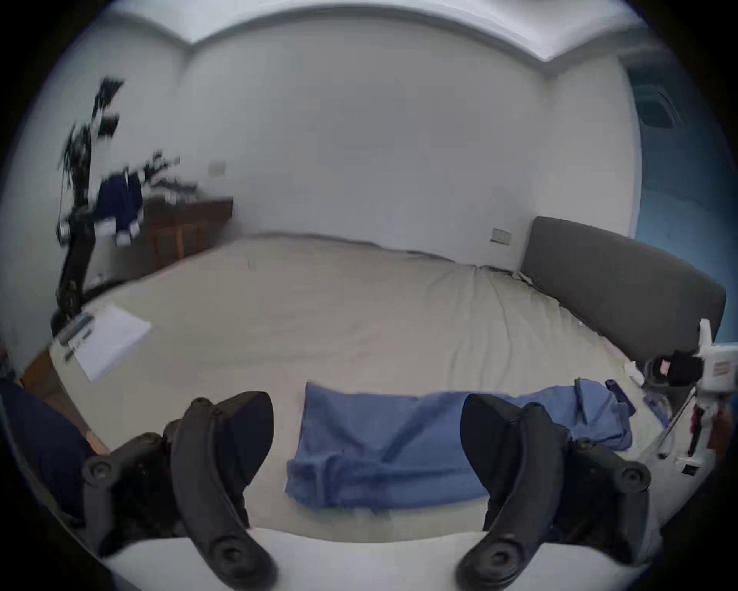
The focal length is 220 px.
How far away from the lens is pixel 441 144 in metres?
1.169

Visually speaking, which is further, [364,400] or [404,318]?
[404,318]

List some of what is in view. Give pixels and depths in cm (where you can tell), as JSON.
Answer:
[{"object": "white paper", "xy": [108, 344]}, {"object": "wooden table", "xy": [188, 225], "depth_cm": 95.0}, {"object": "shirt", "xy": [379, 448], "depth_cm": 23.7}]

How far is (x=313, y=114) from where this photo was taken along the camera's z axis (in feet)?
3.623

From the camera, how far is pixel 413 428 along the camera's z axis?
274 mm

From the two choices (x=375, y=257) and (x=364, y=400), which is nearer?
(x=364, y=400)

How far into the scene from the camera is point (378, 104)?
1.069 m

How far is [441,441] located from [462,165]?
1.543m

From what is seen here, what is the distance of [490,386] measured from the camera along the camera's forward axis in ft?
1.205

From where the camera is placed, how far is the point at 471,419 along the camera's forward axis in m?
0.085

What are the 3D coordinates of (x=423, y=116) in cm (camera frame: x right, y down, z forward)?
(35.2, -118.3, 109.5)

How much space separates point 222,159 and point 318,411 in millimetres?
1852

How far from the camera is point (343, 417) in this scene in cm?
27.6

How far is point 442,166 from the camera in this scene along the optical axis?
123.2cm

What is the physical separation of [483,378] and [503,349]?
16.3cm

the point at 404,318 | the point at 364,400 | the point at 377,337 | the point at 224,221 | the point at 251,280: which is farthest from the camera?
the point at 224,221

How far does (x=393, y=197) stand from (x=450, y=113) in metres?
0.752

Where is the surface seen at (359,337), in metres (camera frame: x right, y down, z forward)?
(-0.023, 0.089, 0.473)
